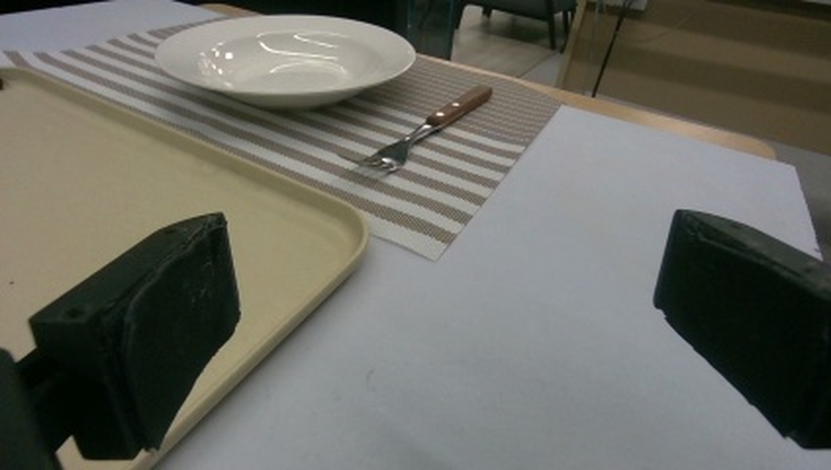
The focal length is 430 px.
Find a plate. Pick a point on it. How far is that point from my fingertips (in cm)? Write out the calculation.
Where the fingertips would meet: pixel (448, 259), depth ~ 11.2 cm
Plate: pixel (285, 61), depth ~ 40.7 cm
Ahead = object depth - fingertip depth = 40.7 - 11.2 = 29.5 cm
Right of the fingertips ~ -13.3 cm
Down from the fingertips ~ -17.3 cm
Straight-line distance = sqrt(ahead**2 + right**2 + down**2) = sqrt(29.5**2 + (-13.3)**2 + (-17.3)**2) = 36.7 cm
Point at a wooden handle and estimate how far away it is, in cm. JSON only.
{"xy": [469, 102], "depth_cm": 36.8}
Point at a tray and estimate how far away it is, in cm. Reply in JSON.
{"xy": [108, 175], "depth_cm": 25.7}
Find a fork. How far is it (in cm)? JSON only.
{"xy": [389, 159], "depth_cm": 29.5}
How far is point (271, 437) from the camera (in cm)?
14.9
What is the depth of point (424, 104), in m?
0.382
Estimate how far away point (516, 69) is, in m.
2.714
